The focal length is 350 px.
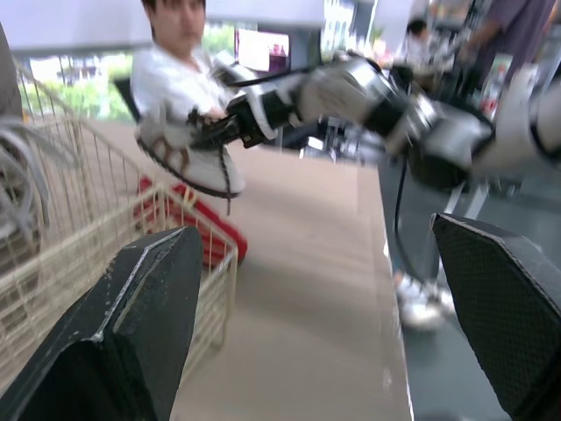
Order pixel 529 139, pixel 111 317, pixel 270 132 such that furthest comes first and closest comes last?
1. pixel 270 132
2. pixel 529 139
3. pixel 111 317

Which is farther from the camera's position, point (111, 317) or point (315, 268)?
point (315, 268)

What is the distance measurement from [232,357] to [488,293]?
26.0cm

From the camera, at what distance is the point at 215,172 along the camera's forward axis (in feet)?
1.33

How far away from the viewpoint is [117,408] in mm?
59

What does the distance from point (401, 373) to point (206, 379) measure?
168mm

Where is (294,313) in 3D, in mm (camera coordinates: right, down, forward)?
(13, 103, 348)

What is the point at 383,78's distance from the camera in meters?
0.35

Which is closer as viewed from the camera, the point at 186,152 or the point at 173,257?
the point at 173,257

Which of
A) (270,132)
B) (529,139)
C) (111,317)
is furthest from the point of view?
(270,132)

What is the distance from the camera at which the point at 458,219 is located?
3.57 inches

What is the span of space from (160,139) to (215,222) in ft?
0.39

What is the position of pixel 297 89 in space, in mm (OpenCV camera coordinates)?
(17, -131, 376)

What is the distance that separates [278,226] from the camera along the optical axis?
0.47 metres

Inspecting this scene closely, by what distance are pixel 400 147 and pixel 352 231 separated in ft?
0.54

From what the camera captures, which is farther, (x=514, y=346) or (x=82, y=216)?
(x=82, y=216)

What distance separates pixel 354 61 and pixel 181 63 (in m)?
0.68

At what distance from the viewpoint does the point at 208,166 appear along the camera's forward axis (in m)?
0.41

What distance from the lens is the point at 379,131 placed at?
0.36 metres

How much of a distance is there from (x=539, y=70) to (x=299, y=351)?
313mm

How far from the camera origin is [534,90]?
0.921 feet

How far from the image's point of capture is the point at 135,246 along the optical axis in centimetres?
7.6

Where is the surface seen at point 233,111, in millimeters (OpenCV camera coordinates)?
(-53, -110, 387)
